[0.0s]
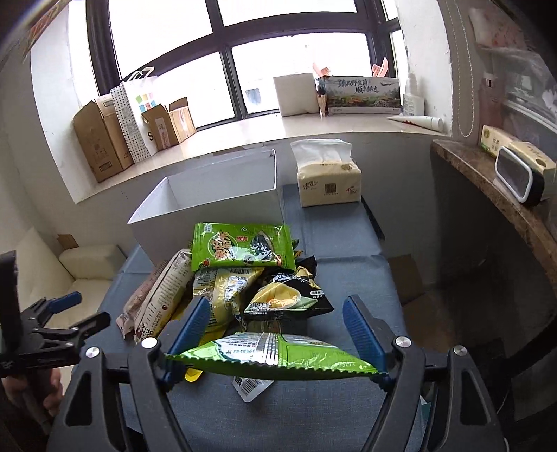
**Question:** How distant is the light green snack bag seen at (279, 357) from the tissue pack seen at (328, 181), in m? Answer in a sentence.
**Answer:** A string stretched from the tissue pack seen at (328, 181) to the light green snack bag seen at (279, 357) would measure 0.403 m.

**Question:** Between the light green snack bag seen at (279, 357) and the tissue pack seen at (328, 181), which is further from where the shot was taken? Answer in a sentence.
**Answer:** Between the tissue pack seen at (328, 181) and the light green snack bag seen at (279, 357), the greater distance from the camera belongs to the tissue pack.

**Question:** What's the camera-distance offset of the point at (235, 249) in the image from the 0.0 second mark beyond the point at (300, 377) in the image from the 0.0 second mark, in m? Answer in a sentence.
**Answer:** The distance from the camera to the point at (235, 249) in the image from the 0.0 second mark exceeds that to the point at (300, 377) in the image from the 0.0 second mark by 0.230 m.

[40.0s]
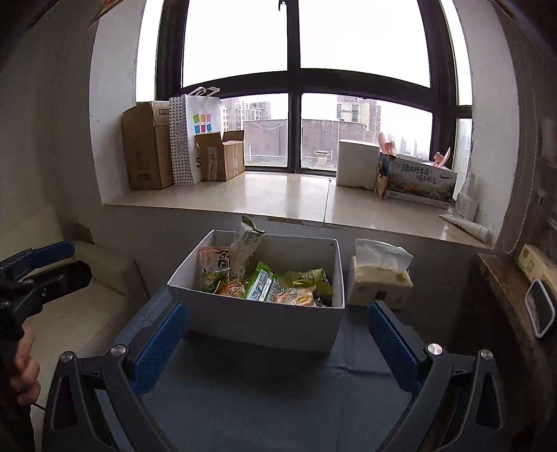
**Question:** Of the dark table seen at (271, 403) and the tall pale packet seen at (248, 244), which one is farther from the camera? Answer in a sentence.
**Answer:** Measured from the camera, the farther of the tall pale packet seen at (248, 244) and the dark table seen at (271, 403) is the tall pale packet.

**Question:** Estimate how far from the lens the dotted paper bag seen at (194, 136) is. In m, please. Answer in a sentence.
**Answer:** The dotted paper bag seen at (194, 136) has a depth from the camera of 0.817 m.

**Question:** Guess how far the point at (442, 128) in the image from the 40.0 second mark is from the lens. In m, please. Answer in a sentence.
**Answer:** The distance from the camera to the point at (442, 128) in the image from the 40.0 second mark is 0.719 m.

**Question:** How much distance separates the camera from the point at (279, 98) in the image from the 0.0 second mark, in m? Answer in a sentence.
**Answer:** The distance between the lens and the point at (279, 98) in the image from the 0.0 second mark is 0.765 m.

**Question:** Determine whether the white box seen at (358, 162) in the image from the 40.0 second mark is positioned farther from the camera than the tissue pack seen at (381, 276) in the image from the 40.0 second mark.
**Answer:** yep

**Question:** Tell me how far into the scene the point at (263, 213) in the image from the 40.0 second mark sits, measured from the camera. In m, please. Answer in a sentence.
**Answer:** From the lens, the point at (263, 213) in the image from the 40.0 second mark is about 0.566 m away.

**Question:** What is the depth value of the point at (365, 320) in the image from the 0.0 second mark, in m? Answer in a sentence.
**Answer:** The point at (365, 320) in the image from the 0.0 second mark is at a depth of 0.086 m.

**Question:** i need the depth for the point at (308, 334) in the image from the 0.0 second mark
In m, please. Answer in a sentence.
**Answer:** The camera sees the point at (308, 334) in the image from the 0.0 second mark at a depth of 0.246 m.

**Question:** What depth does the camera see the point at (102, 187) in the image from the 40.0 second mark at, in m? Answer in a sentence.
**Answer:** The depth of the point at (102, 187) in the image from the 40.0 second mark is 0.702 m.

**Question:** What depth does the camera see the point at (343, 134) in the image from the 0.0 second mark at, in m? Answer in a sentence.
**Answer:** Along the camera's viewing axis, the point at (343, 134) in the image from the 0.0 second mark is 0.495 m out.

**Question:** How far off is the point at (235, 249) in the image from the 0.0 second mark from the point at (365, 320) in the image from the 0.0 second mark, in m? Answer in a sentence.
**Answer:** distance from the point at (365, 320) in the image from the 0.0 second mark to the point at (235, 249) in the image from the 0.0 second mark is roughly 0.228 m

